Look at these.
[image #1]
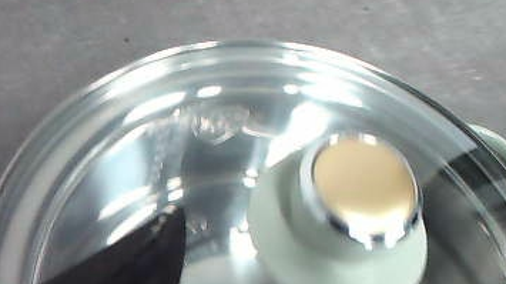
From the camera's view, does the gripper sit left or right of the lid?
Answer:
right
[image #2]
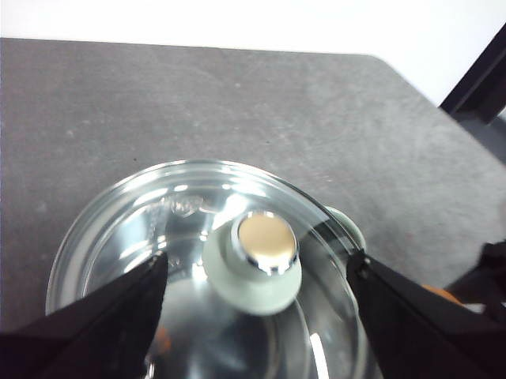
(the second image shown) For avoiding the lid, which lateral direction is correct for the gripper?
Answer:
right
